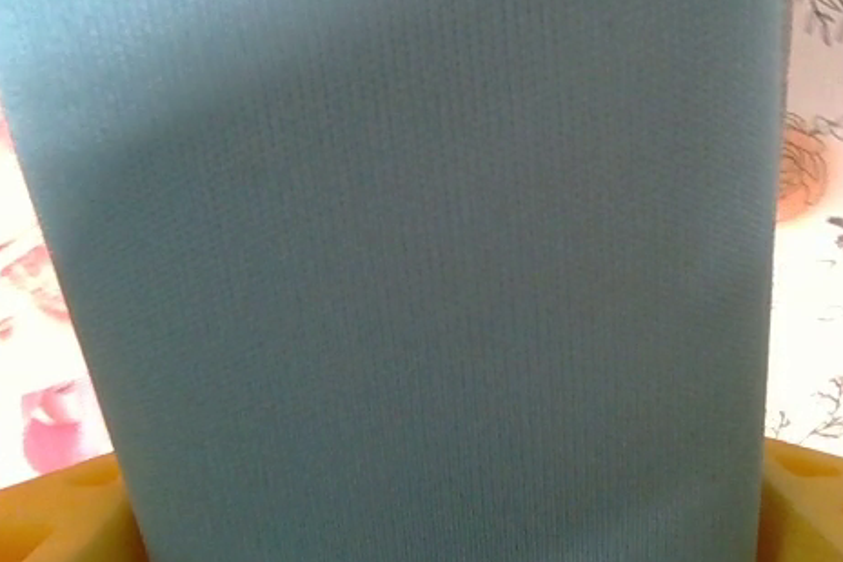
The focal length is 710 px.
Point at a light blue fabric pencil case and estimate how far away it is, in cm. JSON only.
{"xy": [402, 182], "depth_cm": 5.5}
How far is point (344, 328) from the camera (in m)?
0.058
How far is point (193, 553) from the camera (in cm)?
6.5
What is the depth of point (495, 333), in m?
0.059
